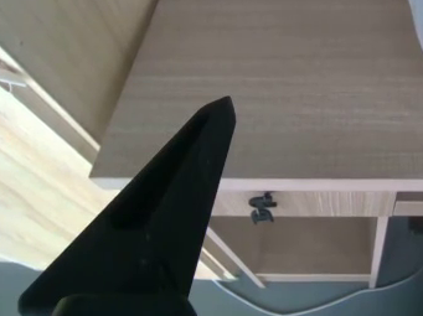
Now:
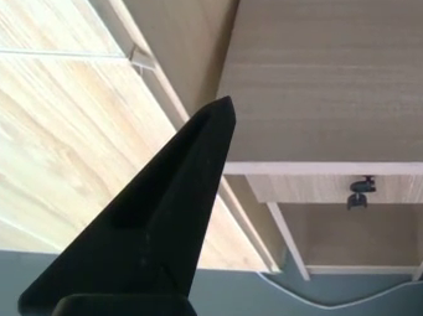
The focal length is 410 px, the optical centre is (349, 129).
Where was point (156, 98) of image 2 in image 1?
[36, 114]
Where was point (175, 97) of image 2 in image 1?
[63, 112]
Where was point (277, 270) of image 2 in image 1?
[232, 278]
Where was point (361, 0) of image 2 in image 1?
[278, 9]
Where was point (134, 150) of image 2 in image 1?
[35, 163]
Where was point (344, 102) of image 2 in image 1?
[242, 115]
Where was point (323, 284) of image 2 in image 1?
[278, 291]
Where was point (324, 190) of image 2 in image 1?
[230, 204]
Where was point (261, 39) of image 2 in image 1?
[169, 50]
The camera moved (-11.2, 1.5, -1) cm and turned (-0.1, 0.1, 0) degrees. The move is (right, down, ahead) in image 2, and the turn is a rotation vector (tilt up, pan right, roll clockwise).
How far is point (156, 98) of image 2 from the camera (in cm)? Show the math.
In image 1: (36, 114)
Lens distortion: small
Corrected for the turn = (36, 114) rotated by (0.1, -0.1, 0) degrees = (35, 113)
Disparity in x = 35 - 156 = -121 px
Pixels from centre = 35 - 349 = -314 px
Depth = (focal length * move right - pixels from centre * move ahead) / disparity = (410 * (-11.2) - (-314) * (-1)) / (-121) = (-4592 - 314) / (-121) = -4906 / (-121) = 40.5 cm
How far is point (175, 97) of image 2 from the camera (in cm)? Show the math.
In image 1: (63, 112)
Lens distortion: small
Corrected for the turn = (63, 112) rotated by (0.1, -0.1, 0) degrees = (62, 111)
Disparity in x = 62 - 175 = -113 px
Pixels from centre = 62 - 349 = -287 px
Depth = (focal length * move right - pixels from centre * move ahead) / disparity = (410 * (-11.2) - (-287) * (-1)) / (-113) = (-4592 - 287) / (-113) = -4879 / (-113) = 43.2 cm
